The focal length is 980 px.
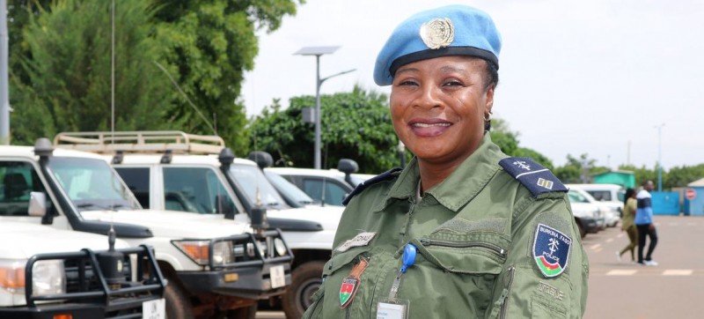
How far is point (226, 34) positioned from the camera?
26750 millimetres

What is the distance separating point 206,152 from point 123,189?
2.18 meters

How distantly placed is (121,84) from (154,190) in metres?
8.17

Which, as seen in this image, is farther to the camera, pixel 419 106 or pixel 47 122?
pixel 47 122

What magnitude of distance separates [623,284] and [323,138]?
56.5 ft

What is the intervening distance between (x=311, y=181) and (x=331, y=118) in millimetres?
19322

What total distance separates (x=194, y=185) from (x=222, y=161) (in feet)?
1.34

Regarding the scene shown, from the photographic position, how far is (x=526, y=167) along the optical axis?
201 centimetres

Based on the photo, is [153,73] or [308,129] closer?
[153,73]

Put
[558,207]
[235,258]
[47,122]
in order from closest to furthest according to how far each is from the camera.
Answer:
[558,207]
[235,258]
[47,122]

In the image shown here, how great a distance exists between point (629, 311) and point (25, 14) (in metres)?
19.3

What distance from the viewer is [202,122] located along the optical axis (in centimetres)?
2436

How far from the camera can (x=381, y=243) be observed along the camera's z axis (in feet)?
7.11

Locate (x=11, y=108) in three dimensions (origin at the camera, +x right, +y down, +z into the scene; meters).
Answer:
(-6.92, -1.03, 19.94)

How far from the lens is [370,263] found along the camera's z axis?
82.5 inches

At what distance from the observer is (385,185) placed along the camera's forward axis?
7.98 ft

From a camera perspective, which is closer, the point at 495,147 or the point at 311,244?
the point at 495,147

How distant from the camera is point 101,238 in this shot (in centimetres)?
716

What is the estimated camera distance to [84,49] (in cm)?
1753

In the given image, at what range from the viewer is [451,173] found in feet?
7.07

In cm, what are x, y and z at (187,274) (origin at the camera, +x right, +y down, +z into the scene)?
(-139, 97, 834)

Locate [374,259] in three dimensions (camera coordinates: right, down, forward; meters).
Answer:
(0.05, 0.21, 2.09)

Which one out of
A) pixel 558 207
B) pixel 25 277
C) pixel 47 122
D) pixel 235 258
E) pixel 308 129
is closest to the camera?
pixel 558 207
